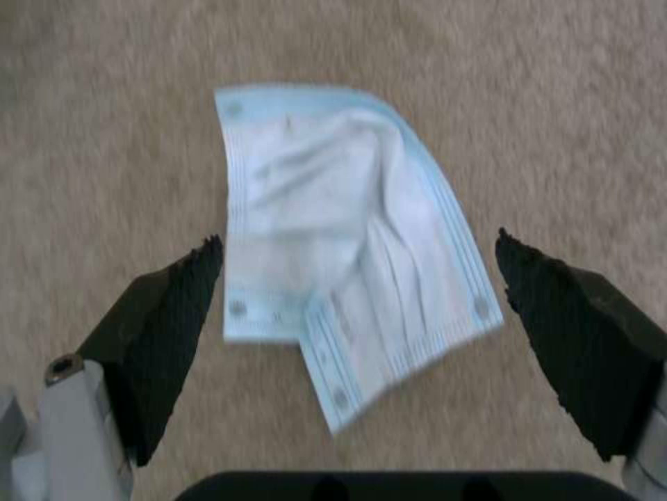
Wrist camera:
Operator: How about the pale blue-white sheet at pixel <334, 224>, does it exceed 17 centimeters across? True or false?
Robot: false
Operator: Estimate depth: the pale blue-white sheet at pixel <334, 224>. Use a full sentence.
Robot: From the lens, the pale blue-white sheet at pixel <334, 224> is about 14.2 centimeters away.
